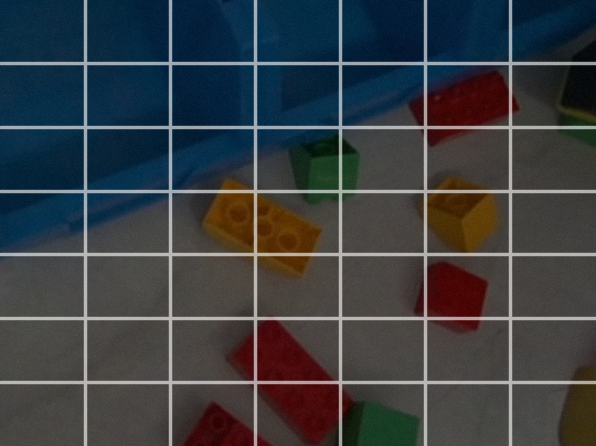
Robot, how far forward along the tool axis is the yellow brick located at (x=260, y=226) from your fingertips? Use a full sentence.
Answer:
Looking down the gripper's axis, the fingertips are behind the yellow brick located at (x=260, y=226) by 28.5 centimeters.
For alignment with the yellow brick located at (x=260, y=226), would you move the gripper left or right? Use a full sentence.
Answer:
Relative to the gripper, the yellow brick located at (x=260, y=226) is on the right.
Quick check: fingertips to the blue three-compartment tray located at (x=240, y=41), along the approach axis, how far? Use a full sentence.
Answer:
Projected onto the approach axis, the distance from the fingertips to the blue three-compartment tray located at (x=240, y=41) comes to 26.2 centimeters.
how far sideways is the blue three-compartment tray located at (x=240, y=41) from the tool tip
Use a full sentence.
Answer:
Relative to the jaws, the side-to-side position of the blue three-compartment tray located at (x=240, y=41) is 2.3 centimeters right.
